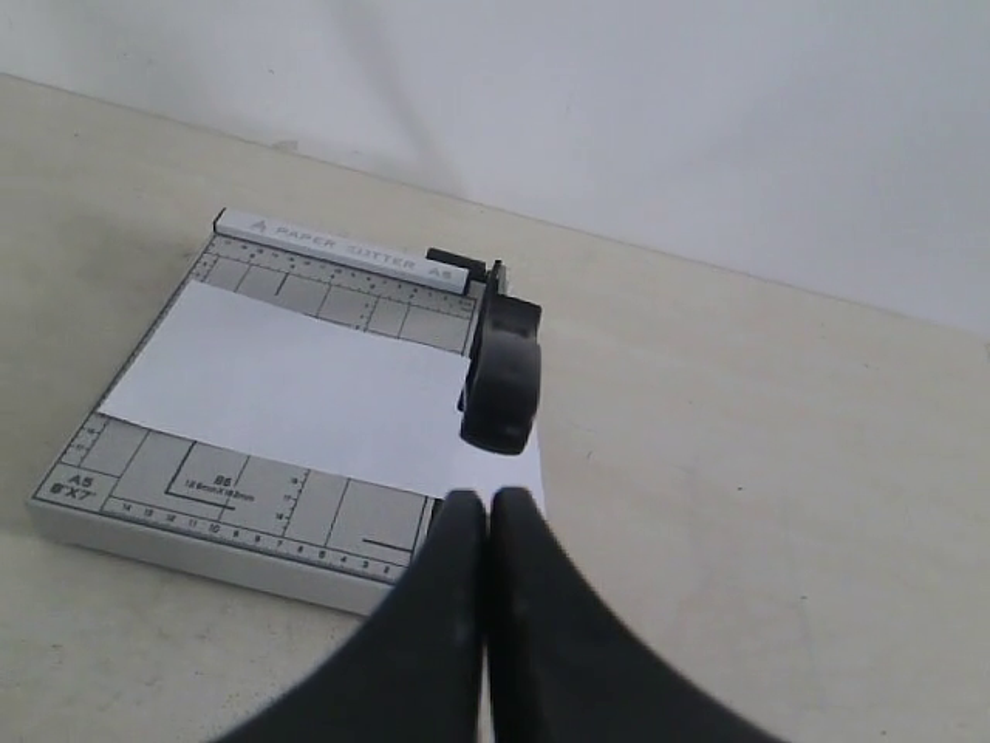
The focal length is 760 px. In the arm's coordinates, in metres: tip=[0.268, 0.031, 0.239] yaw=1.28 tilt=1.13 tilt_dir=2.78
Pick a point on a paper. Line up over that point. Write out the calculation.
Paper: at (296, 395)
Where the gripper would land: below the picture
Error right in the picture ≈ -0.066 m
Error up in the picture ≈ 0.199 m
Picture right, in the arm's axes = (cos(yaw), sin(yaw)) = (cos(1.28), sin(1.28)) = (0.287, 0.958)
Picture up, in the arm's axes = (-sin(yaw), cos(yaw)) = (-0.958, 0.287)
Move = error right * picture right + error up * picture up = -0.066 * (0.287, 0.958) + 0.199 * (-0.958, 0.287) = (-0.210, -0.006) m
New position = tip + move = (0.268, 0.031) + (-0.210, -0.006) = (0.058, 0.025) m
Length of the move = sqrt((-0.210)^2 + (-0.006)^2) = 0.210 m
Lined up before the move (within 0.02 m)? 0.210 >= 0.02, so no
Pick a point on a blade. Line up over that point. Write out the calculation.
Blade: at (503, 373)
Where the gripper would land: below the picture
Error right in the picture ≈ 0.011 m
Error up in the picture ≈ 0.073 m
Picture right, in the arm's axes = (cos(yaw), sin(yaw)) = (cos(1.28), sin(1.28)) = (0.287, 0.958)
Picture up, in the arm's axes = (-sin(yaw), cos(yaw)) = (-0.958, 0.287)
Move = error right * picture right + error up * picture up = 0.011 * (0.287, 0.958) + 0.073 * (-0.958, 0.287) = (-0.067, 0.031) m
New position = tip + move = (0.268, 0.031) + (-0.067, 0.031) = (0.201, 0.062) m
Length of the move = sqrt((-0.067)^2 + 0.031^2) = 0.074 m
Lined up before the move (within 0.02 m)? 0.074 >= 0.02, so no
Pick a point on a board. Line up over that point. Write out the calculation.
Board: at (93, 499)
Where the gripper would land: below the picture
Error right in the picture ≈ -0.142 m
Error up in the picture ≈ 0.128 m
Picture right, in the arm's axes = (cos(yaw), sin(yaw)) = (cos(1.28), sin(1.28)) = (0.287, 0.958)
Picture up, in the arm's axes = (-sin(yaw), cos(yaw)) = (-0.958, 0.287)
Move = error right * picture right + error up * picture up = -0.142 * (0.287, 0.958) + 0.128 * (-0.958, 0.287) = (-0.163, -0.099) m
New position = tip + move = (0.268, 0.031) + (-0.163, -0.099) = (0.105, -0.068) m
Length of the move = sqrt((-0.163)^2 + (-0.099)^2) = 0.191 m
Lined up before the move (within 0.02 m)? 0.191 >= 0.02, so no
